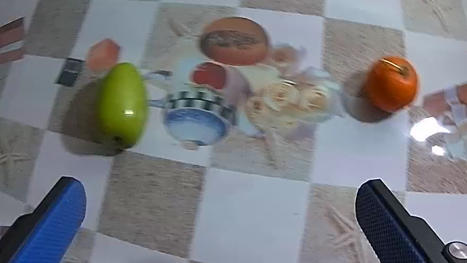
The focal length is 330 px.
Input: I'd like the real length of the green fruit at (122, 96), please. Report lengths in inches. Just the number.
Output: 2.2
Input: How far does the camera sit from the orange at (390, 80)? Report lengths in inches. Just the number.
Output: 7.2
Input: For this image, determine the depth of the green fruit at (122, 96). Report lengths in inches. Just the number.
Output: 7.9
